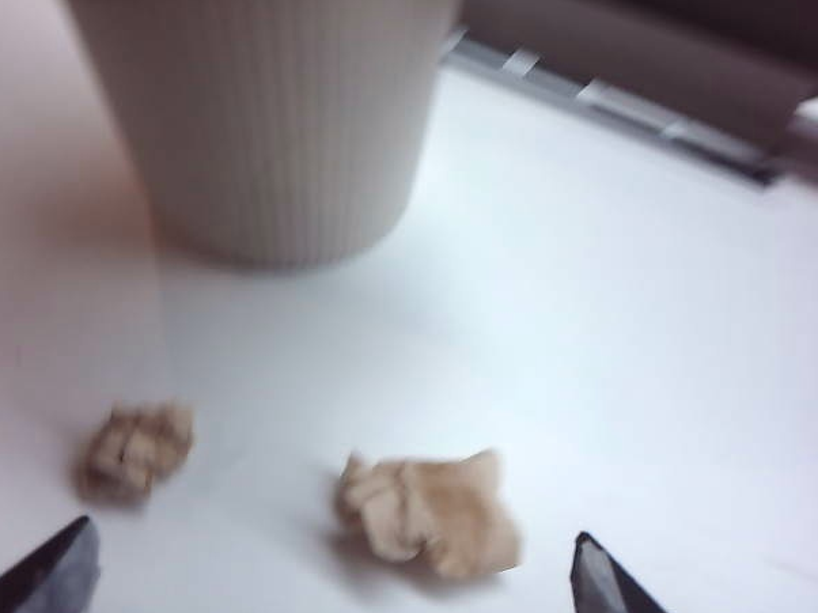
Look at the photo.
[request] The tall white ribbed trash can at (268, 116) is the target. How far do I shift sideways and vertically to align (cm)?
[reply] 5.2 cm left / 0.1 cm up
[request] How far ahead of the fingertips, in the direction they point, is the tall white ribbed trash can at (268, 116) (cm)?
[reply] 22.1 cm
